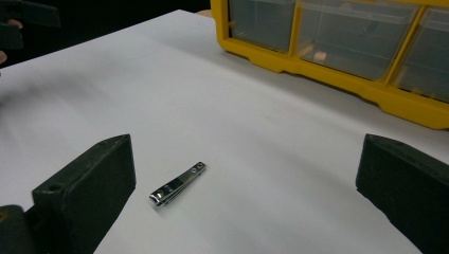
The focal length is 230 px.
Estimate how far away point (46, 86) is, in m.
0.365
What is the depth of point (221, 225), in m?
0.178
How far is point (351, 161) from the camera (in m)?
0.211
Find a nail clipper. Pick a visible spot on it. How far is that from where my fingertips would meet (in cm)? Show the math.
Where the fingertips would meet: pixel (242, 140), depth ≈ 11.2 cm
Nail clipper: pixel (177, 184), depth ≈ 20.2 cm
Ahead = object depth - fingertip depth = 20.2 - 11.2 = 9.0 cm
Right of the fingertips ≈ -5.0 cm
Down from the fingertips ≈ 4.4 cm
Straight-line distance = √(ahead² + right² + down²) = √(9.0² + (-5.0)² + 4.4²) = 11.2 cm
